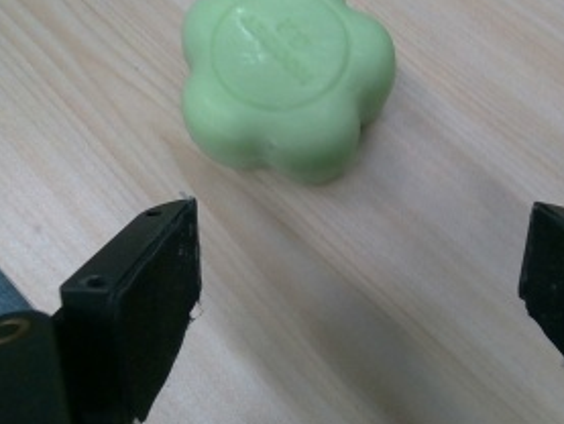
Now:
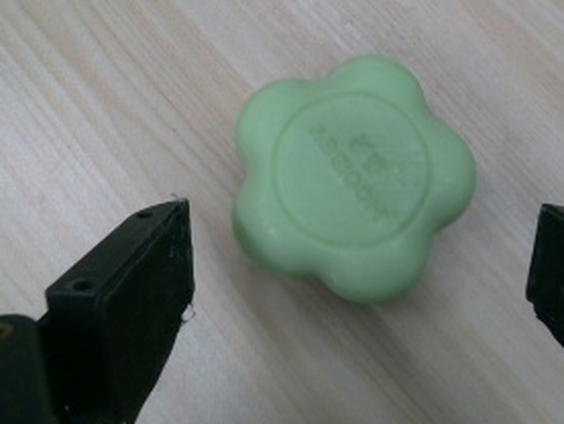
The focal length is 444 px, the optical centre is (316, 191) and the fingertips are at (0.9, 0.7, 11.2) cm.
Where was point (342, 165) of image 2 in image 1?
[271, 44]
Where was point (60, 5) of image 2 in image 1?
out of view
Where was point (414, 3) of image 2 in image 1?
out of view
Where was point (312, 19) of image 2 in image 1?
out of view
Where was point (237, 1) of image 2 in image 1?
out of view
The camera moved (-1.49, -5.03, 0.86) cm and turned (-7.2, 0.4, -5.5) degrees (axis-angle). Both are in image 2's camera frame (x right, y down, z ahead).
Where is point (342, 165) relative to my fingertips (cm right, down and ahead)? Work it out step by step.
Match in image 1: (271, 44)
Lens distortion: small
With the camera's turn undone = (271, 44) rotated by (7.2, -0.4, 5.5) degrees = (283, -25)
Parallax in y = -25 - 165 = -190 px
Pixels from centre = -25 - 191 = -216 px
Depth = (focal length × move down - pixels from centre × move ahead) / parallax = (444 × (-5.03) - (-216) × 0.86) / (-190) = (-2233.32 - (-185.76)) / (-190) = -2047.56 / (-190) = 10.8 cm
Right of the camera = (x - centre x) × depth / focal length = (342 - 316) × 10.8 / 444 = 0.6 cm
Down from the camera = (y - centre y) × depth / focal length = (165 - 191) × 10.8 / 444 = -0.6 cm
From the fingertips = (right, down, depth) - fingertips = (0.6, -0.6, 10.8) - (0.9, 0.7, 11.2) = (-0.3, -1.3, -0.4) cm
Between the fingers? maybe
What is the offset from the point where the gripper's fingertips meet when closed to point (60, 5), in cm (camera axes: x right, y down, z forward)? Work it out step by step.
Match in image 1: out of view, so can't triangulate
Estimated depth ≈ 14.9 cm
Right of the camera = (x - centre x) × depth / focal length = (60 - 316) × 14.9 / 444 = -8.6 cm
Down from the camera = (y - centre y) × depth / focal length = (5 - 191) × 14.9 / 444 = -6.2 cm
From the fingertips = (right, down, depth) - fingertips = (-8.6, -6.2, 14.9) - (0.9, 0.7, 11.2) = (-9.5, -6.9, 3.7) cm
Between the fingers? no
